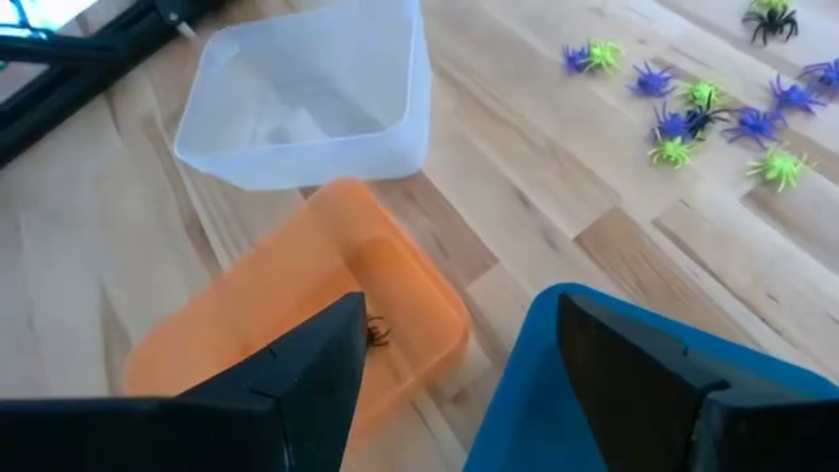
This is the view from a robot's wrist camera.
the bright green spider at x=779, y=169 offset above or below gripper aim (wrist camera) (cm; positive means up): 0.3
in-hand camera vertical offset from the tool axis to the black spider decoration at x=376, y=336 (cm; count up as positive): -10.8
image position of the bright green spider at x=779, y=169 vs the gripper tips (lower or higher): higher
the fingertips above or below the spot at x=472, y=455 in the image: above
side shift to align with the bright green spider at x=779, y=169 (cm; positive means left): -20.4
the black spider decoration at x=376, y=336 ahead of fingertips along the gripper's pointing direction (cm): 14.9
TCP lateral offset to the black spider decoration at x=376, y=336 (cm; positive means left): 4.5
